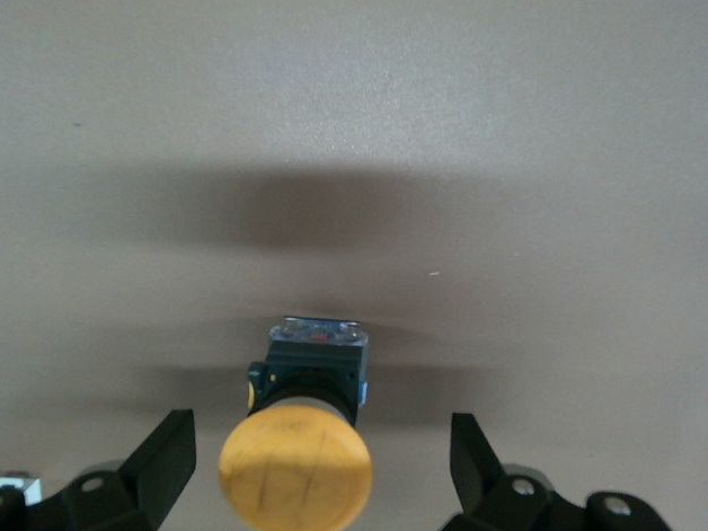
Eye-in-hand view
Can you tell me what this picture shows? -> A dark device with a round yellow-orange end sits near a plain pale surface, with two black gripper fingers at the lower edge of the view.
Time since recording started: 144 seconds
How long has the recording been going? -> 144 seconds
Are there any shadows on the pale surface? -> Yes, there are soft dark shadows across the surface.
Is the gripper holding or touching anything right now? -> No, the gripper's fingers are open and don't appear to be holding anything.
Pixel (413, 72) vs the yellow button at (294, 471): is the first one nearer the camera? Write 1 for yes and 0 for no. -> 0
